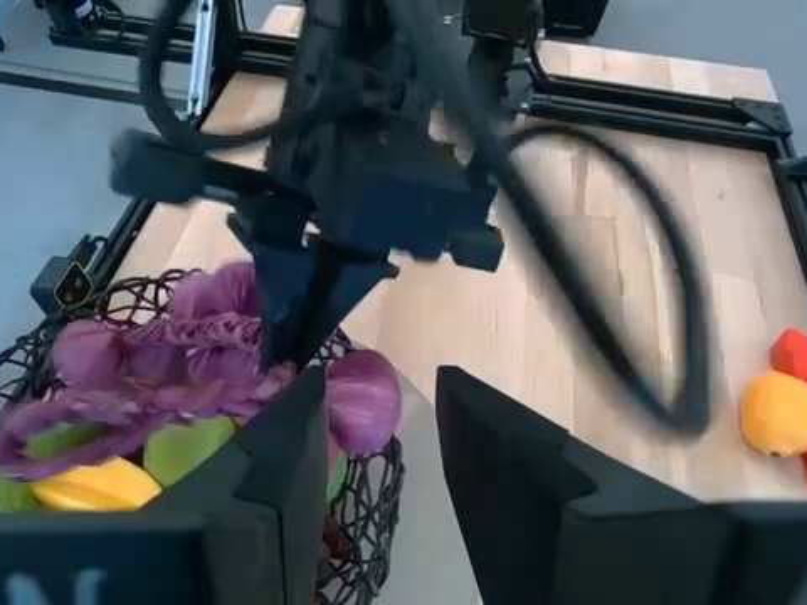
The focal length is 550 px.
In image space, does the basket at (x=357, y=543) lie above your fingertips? no
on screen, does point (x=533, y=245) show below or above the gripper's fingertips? above
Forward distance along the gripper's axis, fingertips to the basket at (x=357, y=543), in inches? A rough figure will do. 8 in
